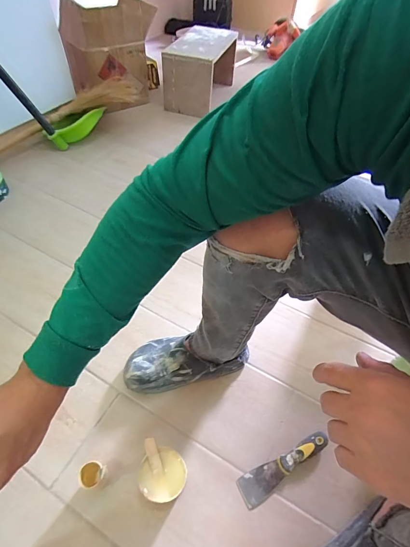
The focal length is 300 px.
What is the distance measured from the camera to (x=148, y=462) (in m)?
0.549

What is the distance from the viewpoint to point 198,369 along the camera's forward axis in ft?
2.102

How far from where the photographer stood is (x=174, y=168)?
29.8 centimetres

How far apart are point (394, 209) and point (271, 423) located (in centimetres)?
48.5

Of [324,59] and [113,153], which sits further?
[113,153]

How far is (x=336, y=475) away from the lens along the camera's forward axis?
57.1 centimetres

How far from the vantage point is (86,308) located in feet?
1.001

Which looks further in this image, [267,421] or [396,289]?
[267,421]

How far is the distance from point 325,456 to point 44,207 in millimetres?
1012

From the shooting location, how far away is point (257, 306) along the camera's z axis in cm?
42.9

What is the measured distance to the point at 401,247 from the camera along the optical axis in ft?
0.612

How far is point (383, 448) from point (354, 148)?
0.662 ft

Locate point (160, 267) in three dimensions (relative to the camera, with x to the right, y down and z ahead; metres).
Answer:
(-0.051, -0.007, 0.349)

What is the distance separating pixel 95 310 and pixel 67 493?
0.444m

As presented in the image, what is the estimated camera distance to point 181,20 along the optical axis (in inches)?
67.35

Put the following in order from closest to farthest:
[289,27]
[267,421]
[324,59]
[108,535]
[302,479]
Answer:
[324,59]
[108,535]
[302,479]
[267,421]
[289,27]

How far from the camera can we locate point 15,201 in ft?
3.190

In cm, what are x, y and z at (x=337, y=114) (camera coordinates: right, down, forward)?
(8.2, -9.8, 18.7)

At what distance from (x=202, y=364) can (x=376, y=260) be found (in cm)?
41.5

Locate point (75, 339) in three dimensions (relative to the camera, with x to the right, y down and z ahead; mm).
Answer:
(-127, 65, 299)

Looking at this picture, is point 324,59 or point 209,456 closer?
point 324,59

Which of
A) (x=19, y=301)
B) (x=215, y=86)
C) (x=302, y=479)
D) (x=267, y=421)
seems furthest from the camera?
(x=215, y=86)

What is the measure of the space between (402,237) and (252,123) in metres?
0.135
